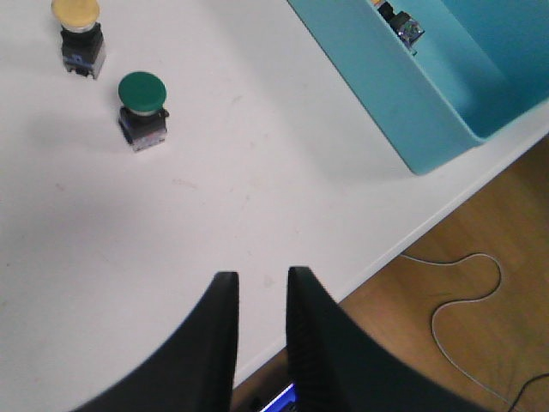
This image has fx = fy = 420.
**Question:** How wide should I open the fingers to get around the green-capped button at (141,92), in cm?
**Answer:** 3.8

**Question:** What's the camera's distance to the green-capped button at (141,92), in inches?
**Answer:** 14.0

